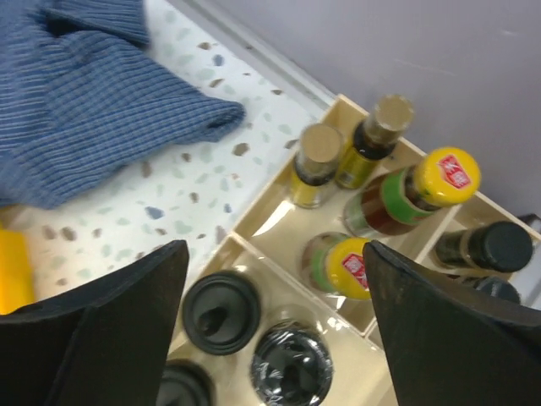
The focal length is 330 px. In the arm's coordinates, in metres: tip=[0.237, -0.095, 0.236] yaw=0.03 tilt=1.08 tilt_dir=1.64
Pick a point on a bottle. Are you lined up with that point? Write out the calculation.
Bottle: at (376, 135)
Going straight down, the gripper lands at: (290, 264)
Error right in the image ≈ 0.068 m
Error up in the image ≈ 0.087 m
Image right, in the arm's axes = (cos(yaw), sin(yaw)) = (cos(0.03), sin(0.03)) = (1.000, 0.030)
Image up, in the arm's axes = (-sin(yaw), cos(yaw)) = (-0.030, 1.000)
Move = error right × image right + error up × image up = 0.068 × (1.000, 0.030) + 0.087 × (-0.030, 1.000) = (0.065, 0.089) m
Goal = tip + move = (0.237, -0.095) + (0.065, 0.089) = (0.302, -0.006) m
Distance to move = √(0.065² + 0.089²) = 0.110 m
Lined up (within 0.02 m)? 0.110 ≥ 0.02, so no
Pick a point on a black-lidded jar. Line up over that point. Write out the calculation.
Black-lidded jar: at (500, 247)
Going straight down, the gripper lands at: (290, 264)
Error right in the image ≈ 0.168 m
Error up in the image ≈ 0.010 m
Image right, in the arm's axes = (cos(yaw), sin(yaw)) = (cos(0.03), sin(0.03)) = (1.000, 0.030)
Image up, in the arm's axes = (-sin(yaw), cos(yaw)) = (-0.030, 1.000)
Move = error right × image right + error up × image up = 0.168 × (1.000, 0.030) + 0.010 × (-0.030, 1.000) = (0.168, 0.015) m
Goal = tip + move = (0.237, -0.095) + (0.168, 0.015) = (0.405, -0.080) m
Distance to move = √(0.168² + 0.015²) = 0.169 m
Lined up to begin with (within 0.02 m)? 0.169 ≥ 0.02, so no
